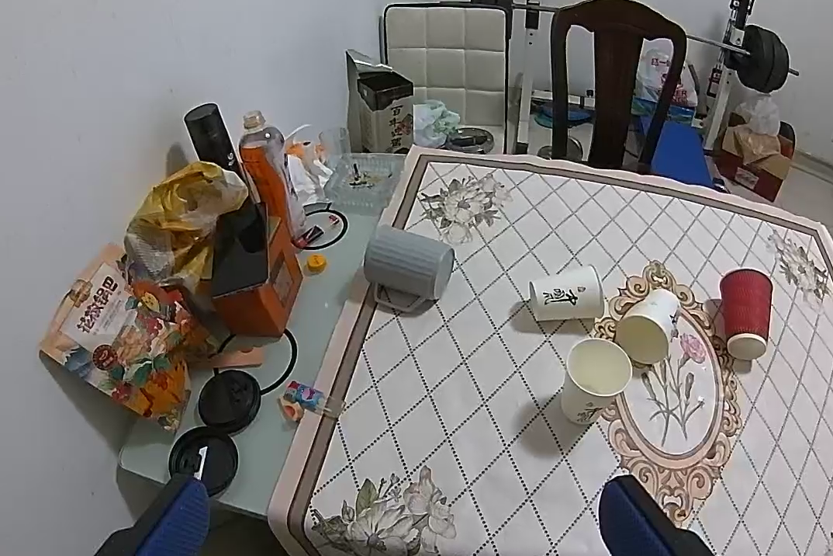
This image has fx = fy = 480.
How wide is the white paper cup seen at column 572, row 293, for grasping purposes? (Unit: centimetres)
~6.1 centimetres

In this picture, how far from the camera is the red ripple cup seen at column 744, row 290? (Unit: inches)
~20.8 inches

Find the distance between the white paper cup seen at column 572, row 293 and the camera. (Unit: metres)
~0.566 metres

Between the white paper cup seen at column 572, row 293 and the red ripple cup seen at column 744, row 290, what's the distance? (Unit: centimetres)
~26.0 centimetres

